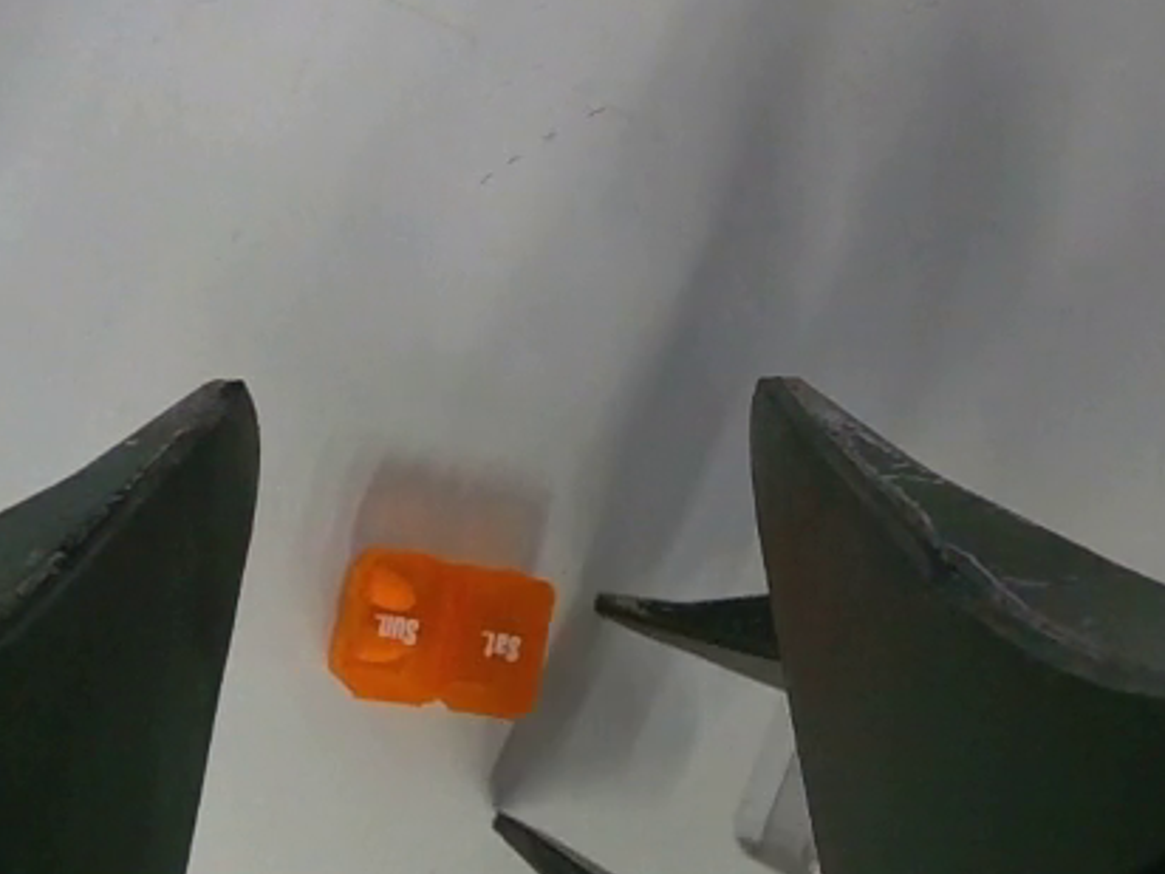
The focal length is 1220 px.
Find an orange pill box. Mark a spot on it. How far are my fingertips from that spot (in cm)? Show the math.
Where the fingertips would meet: at (498, 418), depth ≈ 14.9 cm
Orange pill box: at (439, 620), depth ≈ 33.5 cm
Ahead = object depth - fingertip depth = 33.5 - 14.9 = 18.6 cm
Right of the fingertips ≈ -1.8 cm
Down from the fingertips ≈ 8.0 cm
Total distance = sqrt(ahead^2 + right^2 + down^2) = sqrt(18.6^2 + (-1.8)^2 + 8.0^2) = 20.3 cm
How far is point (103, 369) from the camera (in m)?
0.325
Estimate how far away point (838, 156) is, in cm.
43.6
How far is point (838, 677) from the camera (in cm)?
10.7
